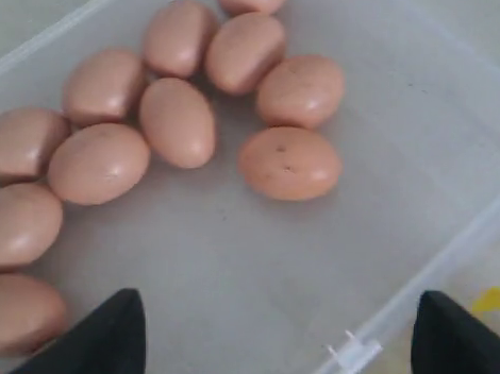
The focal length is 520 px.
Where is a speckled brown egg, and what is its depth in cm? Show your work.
Position in the image: (2, 315)
Edges: (7, 274), (7, 354)
Apparent size = 354 − 274 = 80 px
Real size ≈ 3.9 cm
Depth = focal length × real size ÷ apparent size = 520 × 3.9 ÷ 80 = 25.4 cm
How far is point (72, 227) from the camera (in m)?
0.320
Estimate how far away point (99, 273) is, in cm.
31.0
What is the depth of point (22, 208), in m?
0.279
